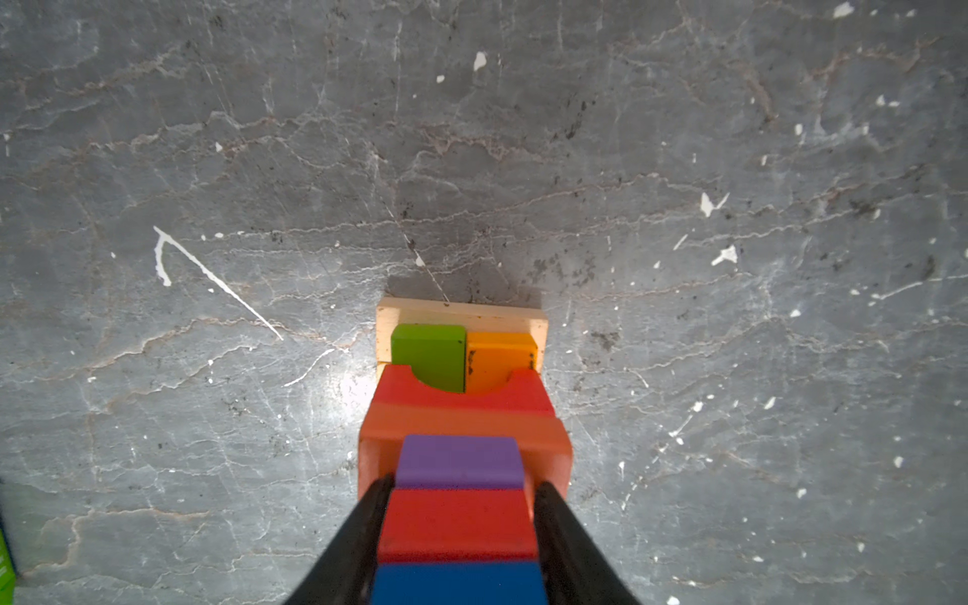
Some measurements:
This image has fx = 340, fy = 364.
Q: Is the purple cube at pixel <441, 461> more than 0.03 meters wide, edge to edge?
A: nope
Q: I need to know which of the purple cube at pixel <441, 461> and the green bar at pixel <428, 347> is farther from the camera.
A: the green bar
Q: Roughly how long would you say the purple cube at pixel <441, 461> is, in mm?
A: ~30 millimeters
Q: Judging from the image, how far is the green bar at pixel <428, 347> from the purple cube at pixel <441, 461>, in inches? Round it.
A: ~2 inches
